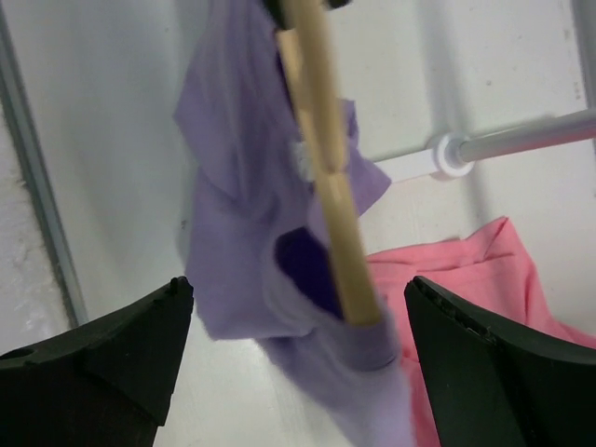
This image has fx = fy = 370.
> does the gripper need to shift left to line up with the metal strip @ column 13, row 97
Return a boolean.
true
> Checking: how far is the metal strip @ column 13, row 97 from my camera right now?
35.3 cm
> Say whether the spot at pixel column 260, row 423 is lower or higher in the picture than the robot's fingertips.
lower
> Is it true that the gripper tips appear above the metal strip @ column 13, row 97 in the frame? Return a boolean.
false
